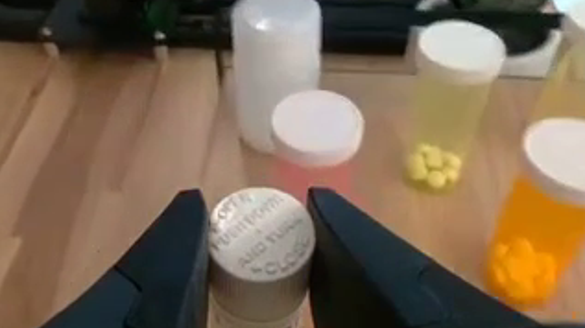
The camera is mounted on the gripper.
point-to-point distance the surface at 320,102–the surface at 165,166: 28 cm
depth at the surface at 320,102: 18 cm
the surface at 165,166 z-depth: 44 cm
